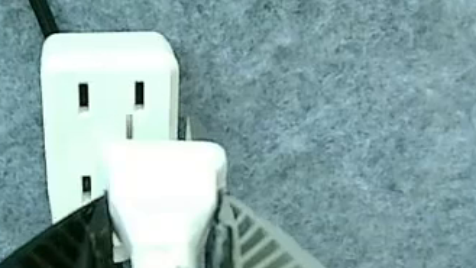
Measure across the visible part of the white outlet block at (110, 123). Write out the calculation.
Physical span ≈ 3.0 cm
Edge pixels: (44, 128), (177, 119)
Span in pixels = √((177 − 44)² + (128 − 119)²) = 133 px
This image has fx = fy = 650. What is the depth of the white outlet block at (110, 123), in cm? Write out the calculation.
Distance from the camera = focal length × physical span ÷ span in pixels = 650 × 3.0 ÷ 133 = 14.7 cm
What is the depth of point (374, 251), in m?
0.171
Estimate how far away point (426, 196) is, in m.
0.166
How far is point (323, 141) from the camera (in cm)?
16.3
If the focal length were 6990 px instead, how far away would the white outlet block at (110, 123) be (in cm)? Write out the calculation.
Distance from the camera = focal length × physical span ÷ span in pixels = 6990 × 3.0 ÷ 133 = 157.7 cm
